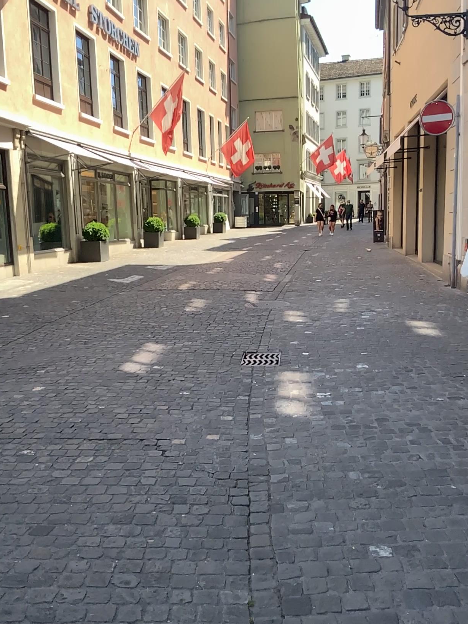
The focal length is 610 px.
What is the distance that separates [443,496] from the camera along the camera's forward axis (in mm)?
2919

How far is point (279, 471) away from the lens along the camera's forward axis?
3337 mm

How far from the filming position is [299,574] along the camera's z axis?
239 cm

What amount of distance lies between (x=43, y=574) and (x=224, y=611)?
0.74 metres

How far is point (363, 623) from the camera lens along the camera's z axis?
2.08 meters

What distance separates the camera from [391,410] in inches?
165

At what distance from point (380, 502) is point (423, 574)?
587mm

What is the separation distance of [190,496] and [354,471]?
2.92ft

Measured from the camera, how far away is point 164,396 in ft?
15.6

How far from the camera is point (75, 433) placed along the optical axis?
3926mm

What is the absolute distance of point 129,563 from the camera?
248 centimetres

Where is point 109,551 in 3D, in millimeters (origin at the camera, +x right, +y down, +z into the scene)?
(-511, 988, 2558)

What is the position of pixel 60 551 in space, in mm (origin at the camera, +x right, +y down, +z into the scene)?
(-711, 986, 2559)

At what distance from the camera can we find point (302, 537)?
265 cm

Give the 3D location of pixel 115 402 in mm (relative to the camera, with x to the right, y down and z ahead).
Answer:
(-877, 670, 4589)

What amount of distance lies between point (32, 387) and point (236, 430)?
6.25 feet
